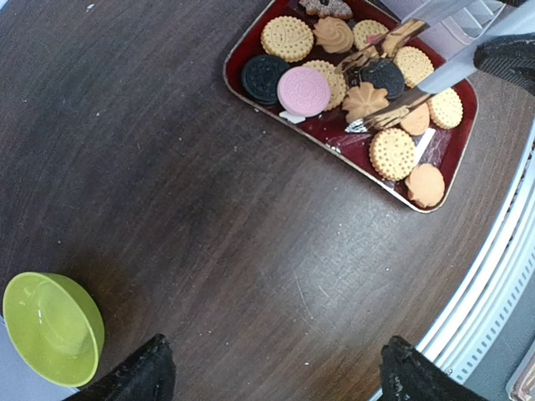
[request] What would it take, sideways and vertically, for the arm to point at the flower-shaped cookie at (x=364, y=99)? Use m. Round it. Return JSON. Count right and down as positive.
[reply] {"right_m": 0.07, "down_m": -0.08}
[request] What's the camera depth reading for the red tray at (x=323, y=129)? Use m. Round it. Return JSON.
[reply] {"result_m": 0.24}
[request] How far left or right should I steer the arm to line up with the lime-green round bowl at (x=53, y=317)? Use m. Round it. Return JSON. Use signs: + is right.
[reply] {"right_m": -0.23}
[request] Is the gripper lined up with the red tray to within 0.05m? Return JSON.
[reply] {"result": false}
